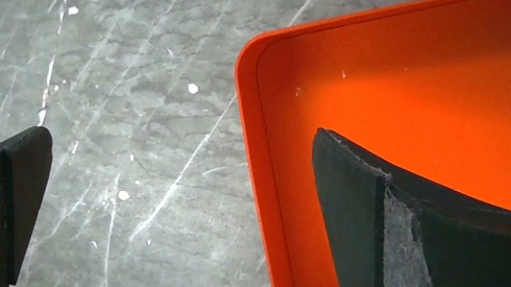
Lateral offset, tool tip to the orange tray at column 458, row 73 (metres)?
Answer: Right 0.150 metres
What is the forward (approach-axis) distance from the jaw tips to the orange tray at column 458, row 73 (metres)?
Answer: 0.084 metres
